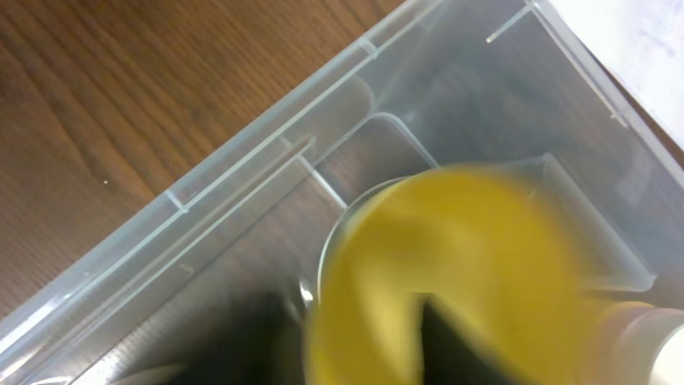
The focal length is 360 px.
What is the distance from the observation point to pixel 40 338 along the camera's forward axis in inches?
3.95

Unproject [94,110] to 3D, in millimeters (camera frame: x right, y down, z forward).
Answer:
(-156, -52, 222)

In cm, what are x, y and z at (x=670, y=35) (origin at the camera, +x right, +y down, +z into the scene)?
(24.8, -11.8, 26.6)

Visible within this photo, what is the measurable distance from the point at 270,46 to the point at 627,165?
0.220 m

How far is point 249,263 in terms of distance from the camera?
0.234m

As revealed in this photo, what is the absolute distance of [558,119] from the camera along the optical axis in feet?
0.531

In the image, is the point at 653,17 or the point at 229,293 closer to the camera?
the point at 229,293

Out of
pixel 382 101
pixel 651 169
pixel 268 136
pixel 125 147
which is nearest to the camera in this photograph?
pixel 268 136

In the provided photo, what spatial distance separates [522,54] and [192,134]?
0.643 feet

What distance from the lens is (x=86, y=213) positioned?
0.216 m

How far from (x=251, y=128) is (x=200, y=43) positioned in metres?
0.166

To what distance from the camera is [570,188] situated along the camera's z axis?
0.180 m

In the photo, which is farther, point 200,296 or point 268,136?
point 200,296

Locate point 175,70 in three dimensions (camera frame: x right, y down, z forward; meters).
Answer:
(-0.111, -0.081, 0.235)

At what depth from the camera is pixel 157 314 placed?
0.219m

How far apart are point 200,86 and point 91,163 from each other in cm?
8.3

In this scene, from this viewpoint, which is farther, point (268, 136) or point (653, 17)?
point (653, 17)

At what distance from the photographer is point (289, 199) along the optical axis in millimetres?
243

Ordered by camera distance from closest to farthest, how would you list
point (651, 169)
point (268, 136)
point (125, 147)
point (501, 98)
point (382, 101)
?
1. point (268, 136)
2. point (651, 169)
3. point (501, 98)
4. point (125, 147)
5. point (382, 101)

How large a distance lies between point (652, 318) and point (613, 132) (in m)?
0.086

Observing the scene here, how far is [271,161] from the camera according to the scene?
0.452 feet

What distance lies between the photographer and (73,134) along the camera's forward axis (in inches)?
8.61

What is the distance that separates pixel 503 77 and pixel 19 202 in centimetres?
27.9
